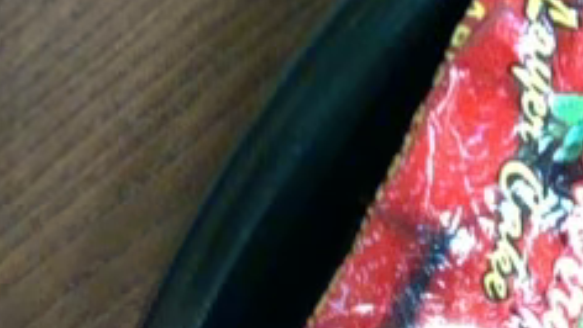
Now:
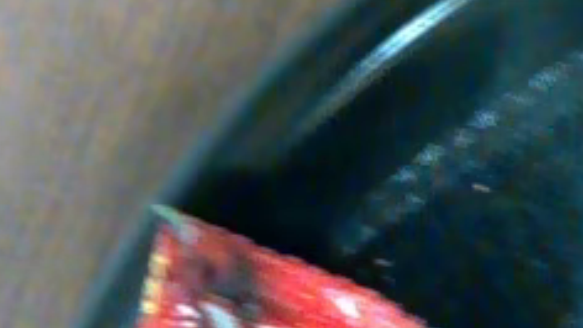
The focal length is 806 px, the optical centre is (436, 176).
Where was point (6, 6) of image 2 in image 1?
out of view
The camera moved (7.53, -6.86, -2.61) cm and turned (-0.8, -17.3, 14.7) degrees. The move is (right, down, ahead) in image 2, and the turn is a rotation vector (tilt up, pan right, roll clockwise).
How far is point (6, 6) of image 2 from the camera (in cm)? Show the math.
In image 1: out of view, so can't triangulate
Depth ≈ 14.4 cm
